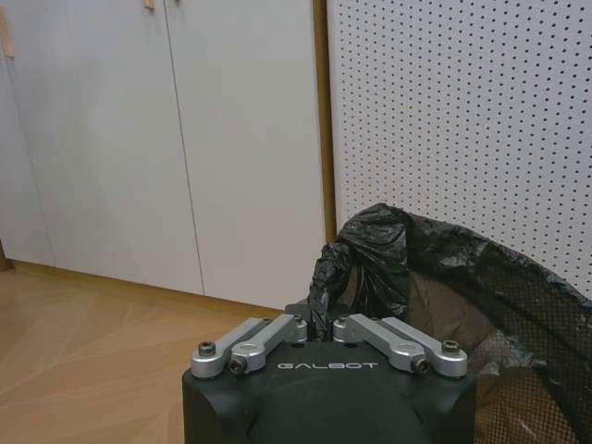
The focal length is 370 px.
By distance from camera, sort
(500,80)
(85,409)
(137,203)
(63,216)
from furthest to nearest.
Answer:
(63,216), (137,203), (85,409), (500,80)

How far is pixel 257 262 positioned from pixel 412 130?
48.4cm

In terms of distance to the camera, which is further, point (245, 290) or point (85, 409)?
point (245, 290)

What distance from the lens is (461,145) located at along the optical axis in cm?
65.7

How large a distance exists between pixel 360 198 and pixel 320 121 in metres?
0.183

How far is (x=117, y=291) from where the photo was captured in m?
1.285

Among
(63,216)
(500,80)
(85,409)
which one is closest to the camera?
(500,80)

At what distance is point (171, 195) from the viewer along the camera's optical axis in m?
1.017

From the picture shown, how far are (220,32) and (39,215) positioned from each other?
1023 mm

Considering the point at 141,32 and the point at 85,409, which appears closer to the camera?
the point at 85,409

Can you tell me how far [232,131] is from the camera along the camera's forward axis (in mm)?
872

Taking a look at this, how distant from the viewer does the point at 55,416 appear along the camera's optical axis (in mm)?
710

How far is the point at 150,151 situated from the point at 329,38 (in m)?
0.576

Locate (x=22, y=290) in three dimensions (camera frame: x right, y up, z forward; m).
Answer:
(-1.032, -0.239, 1.361)

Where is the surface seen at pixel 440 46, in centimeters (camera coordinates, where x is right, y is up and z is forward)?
(25.2, 31.7, 63.6)

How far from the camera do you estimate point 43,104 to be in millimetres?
1171

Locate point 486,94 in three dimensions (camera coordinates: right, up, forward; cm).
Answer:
(32.3, 22.7, 61.9)

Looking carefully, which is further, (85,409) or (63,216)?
(63,216)

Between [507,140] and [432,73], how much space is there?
6.92 inches

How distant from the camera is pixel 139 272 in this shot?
1160 mm

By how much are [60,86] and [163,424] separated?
1.031 meters

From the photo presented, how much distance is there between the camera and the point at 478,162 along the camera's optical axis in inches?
25.58

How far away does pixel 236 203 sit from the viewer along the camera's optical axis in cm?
91.8
